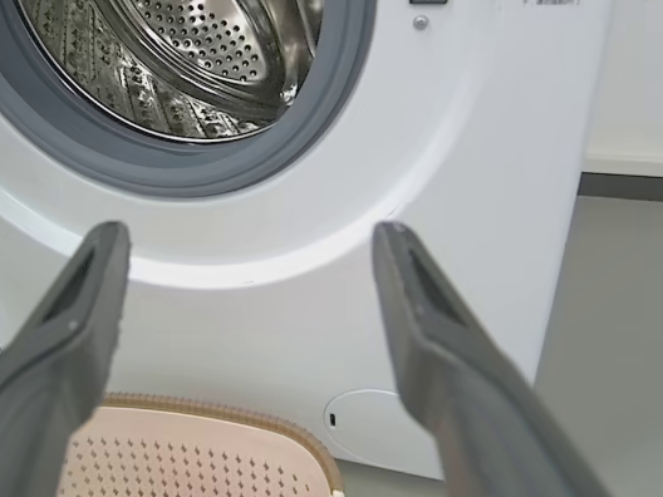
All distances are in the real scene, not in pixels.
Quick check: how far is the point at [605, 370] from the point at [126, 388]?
Roughly 21.5 in in a straight line.
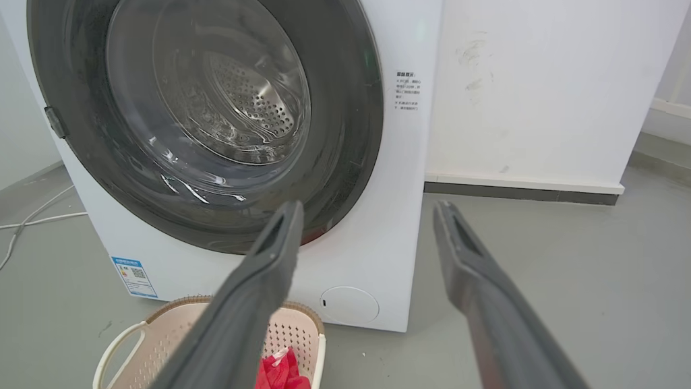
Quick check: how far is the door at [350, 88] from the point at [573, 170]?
Roughly 37.3 in in a straight line.
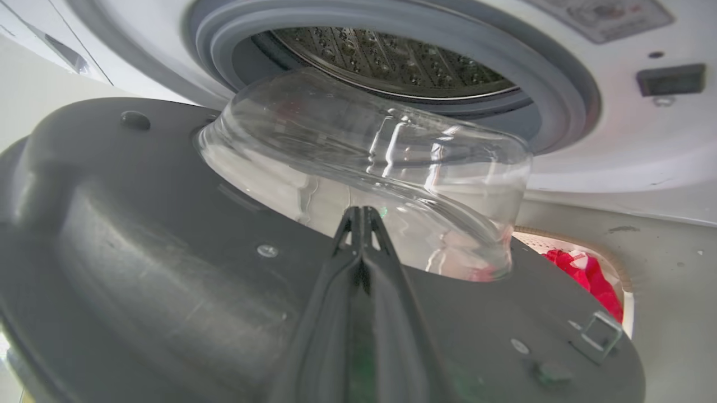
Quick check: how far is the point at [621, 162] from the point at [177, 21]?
Roughly 15.8 in in a straight line.
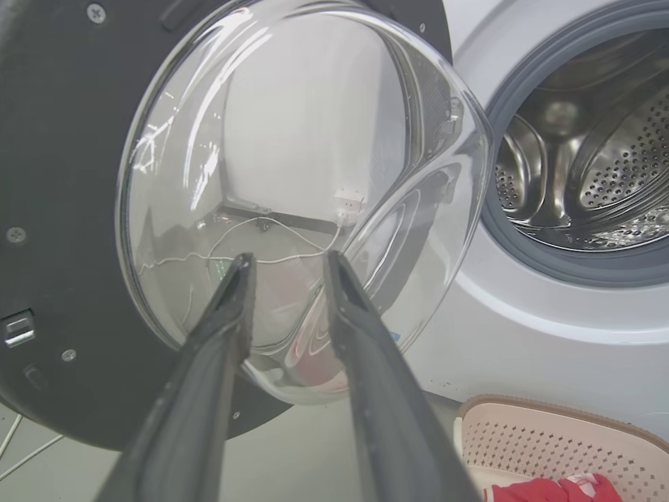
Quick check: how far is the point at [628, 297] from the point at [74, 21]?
Roughly 25.4 in in a straight line.
